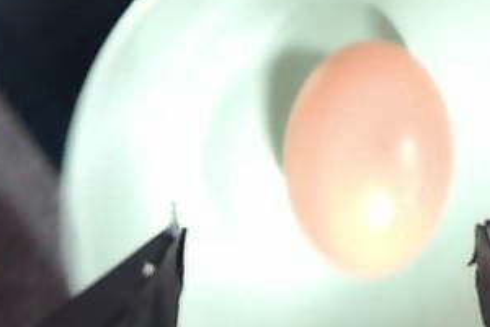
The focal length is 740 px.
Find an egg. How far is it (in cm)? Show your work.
Pixel: (369, 126)
Edge pixels: (367, 41), (367, 275)
Size in the image = 275 - 41 = 234 px
Actual size ≈ 6.0 cm
Distance = focal length · actual size / size in the image = 740 · 6.0 / 234 = 19.0 cm
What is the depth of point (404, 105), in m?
0.187
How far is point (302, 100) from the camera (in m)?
0.200
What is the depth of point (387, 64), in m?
0.191
